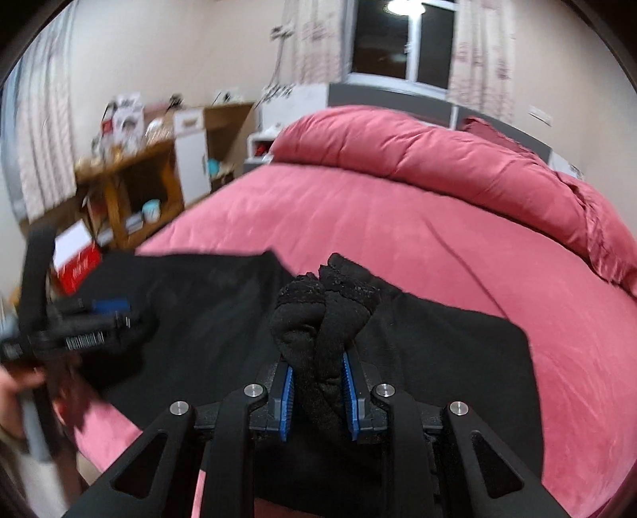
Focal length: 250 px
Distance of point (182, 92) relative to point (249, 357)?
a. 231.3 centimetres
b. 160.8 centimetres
a

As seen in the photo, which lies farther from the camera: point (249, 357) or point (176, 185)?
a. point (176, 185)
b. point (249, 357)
a

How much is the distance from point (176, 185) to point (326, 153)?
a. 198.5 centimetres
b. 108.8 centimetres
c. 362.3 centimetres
b

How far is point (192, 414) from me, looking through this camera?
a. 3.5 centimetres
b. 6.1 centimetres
b

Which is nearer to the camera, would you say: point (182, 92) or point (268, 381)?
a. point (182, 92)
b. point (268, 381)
b

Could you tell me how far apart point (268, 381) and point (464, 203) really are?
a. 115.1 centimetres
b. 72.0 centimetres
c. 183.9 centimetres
b

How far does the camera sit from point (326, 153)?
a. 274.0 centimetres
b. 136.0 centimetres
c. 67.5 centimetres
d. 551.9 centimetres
c

